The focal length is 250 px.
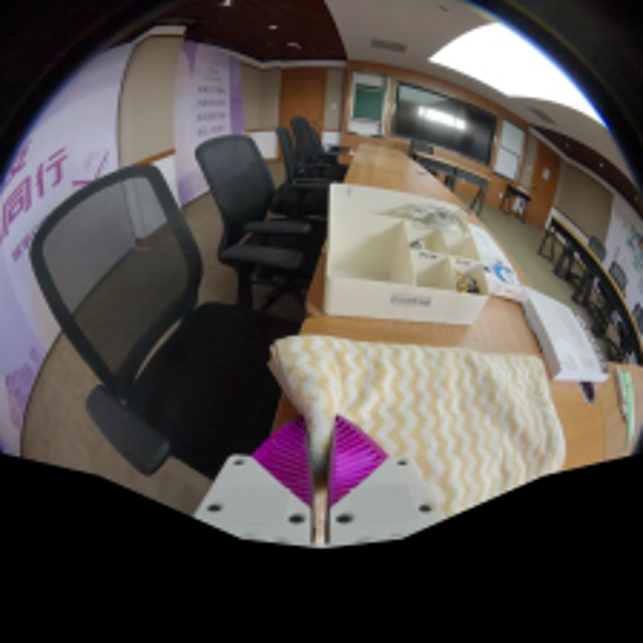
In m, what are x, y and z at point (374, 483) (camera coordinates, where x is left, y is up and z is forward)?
(-0.020, -0.063, 0.081)

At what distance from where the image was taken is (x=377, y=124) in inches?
146.42

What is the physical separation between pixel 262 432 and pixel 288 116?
5539mm

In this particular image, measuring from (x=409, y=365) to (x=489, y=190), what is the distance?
20.160ft

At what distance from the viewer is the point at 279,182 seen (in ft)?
11.202

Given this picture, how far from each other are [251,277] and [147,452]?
601 mm

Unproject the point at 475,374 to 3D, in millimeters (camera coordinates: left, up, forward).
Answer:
(-162, -57, 226)

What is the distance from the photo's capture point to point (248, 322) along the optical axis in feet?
2.344

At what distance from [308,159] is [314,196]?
0.894 meters

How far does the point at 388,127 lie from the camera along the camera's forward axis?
371.2cm

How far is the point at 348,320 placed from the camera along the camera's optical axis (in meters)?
0.298

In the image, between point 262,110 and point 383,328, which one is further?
point 262,110

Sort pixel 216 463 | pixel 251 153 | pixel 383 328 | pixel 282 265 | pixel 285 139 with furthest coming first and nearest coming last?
1. pixel 285 139
2. pixel 251 153
3. pixel 282 265
4. pixel 216 463
5. pixel 383 328

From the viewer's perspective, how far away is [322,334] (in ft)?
0.914

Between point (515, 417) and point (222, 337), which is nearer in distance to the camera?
point (515, 417)

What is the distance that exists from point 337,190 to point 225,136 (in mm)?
883

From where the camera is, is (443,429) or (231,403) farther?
(231,403)

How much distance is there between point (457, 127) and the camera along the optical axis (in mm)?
3309

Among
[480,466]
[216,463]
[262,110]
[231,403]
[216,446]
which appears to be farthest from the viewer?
[262,110]

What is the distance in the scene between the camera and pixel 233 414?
0.513 meters

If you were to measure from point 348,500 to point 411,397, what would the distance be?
156mm

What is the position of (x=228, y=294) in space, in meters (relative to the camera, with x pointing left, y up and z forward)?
(0.593, 0.167, 1.512)

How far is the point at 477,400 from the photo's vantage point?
20.6 centimetres
